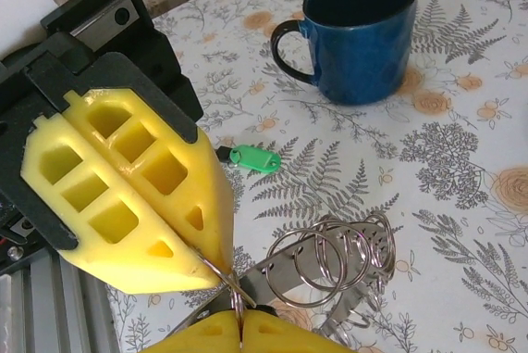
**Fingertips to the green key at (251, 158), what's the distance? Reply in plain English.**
roughly 9.6 in

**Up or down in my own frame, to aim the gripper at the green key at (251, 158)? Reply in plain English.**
It's down.

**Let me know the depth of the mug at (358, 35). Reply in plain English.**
The depth is 10.6 in.

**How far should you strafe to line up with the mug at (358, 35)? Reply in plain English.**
It's 3.6 in right.

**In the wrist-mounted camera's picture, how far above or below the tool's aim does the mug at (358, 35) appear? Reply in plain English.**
Move 2.5 in up.

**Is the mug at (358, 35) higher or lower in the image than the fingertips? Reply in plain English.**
The mug at (358, 35) is higher in the image.

